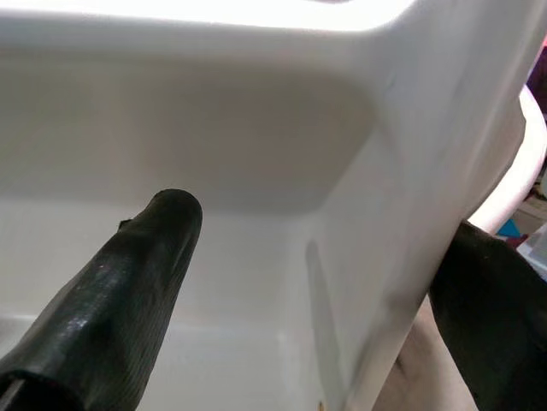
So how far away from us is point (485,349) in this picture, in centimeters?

7.1 cm.

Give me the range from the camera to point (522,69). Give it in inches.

2.5 in.

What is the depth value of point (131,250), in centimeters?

6.5 cm.

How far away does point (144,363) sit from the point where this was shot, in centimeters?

6.7 cm.

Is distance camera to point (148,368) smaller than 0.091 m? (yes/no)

Yes.

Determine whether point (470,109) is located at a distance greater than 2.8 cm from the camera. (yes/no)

Yes.

